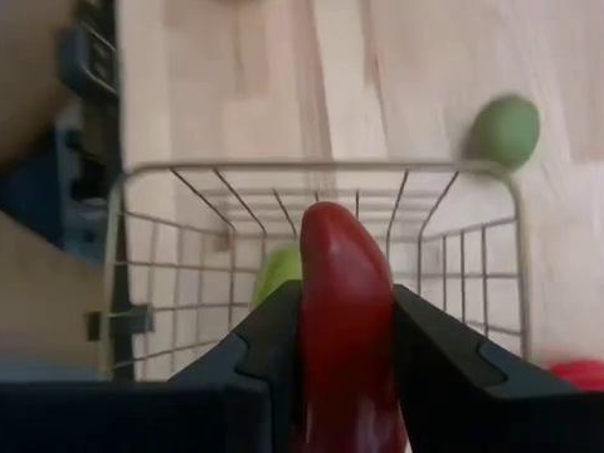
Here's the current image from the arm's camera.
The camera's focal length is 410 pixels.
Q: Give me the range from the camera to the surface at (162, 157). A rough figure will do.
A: 36 cm
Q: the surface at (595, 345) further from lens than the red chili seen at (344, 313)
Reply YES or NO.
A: YES
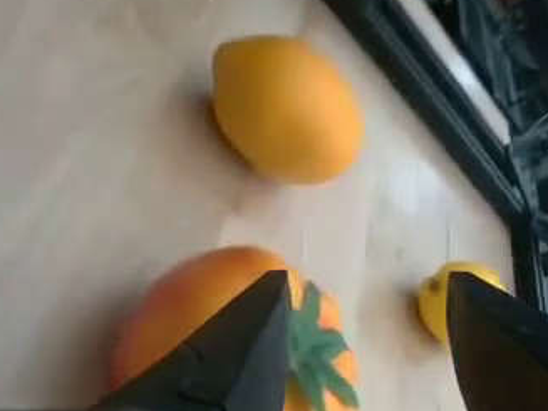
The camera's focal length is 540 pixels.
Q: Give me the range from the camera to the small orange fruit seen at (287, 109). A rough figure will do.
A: 23 cm
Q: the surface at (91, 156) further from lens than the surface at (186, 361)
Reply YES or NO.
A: YES
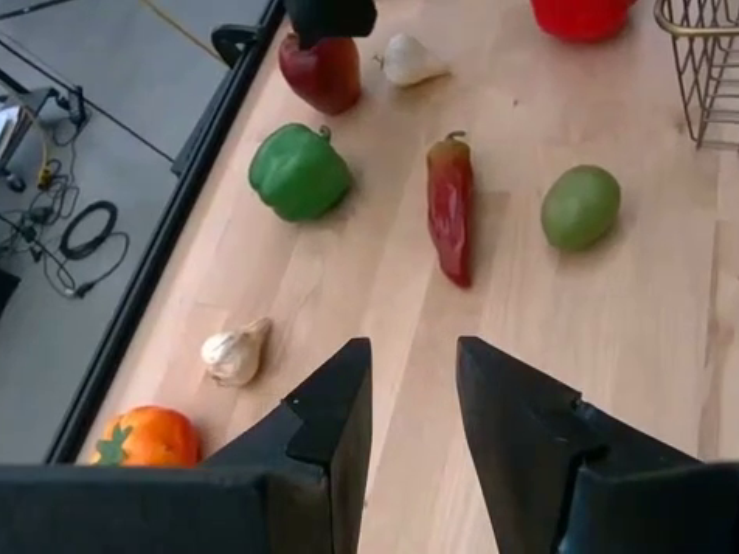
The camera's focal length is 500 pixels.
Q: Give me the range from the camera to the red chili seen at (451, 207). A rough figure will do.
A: 39 cm
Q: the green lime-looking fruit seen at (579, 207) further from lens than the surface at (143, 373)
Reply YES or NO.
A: NO
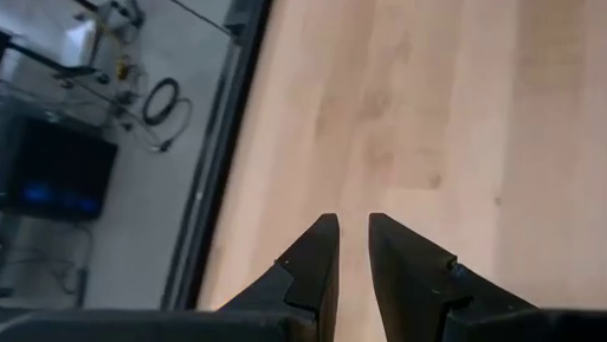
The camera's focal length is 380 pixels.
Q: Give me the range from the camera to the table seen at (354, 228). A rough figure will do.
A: 35 cm
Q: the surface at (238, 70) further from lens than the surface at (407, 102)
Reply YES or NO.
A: YES
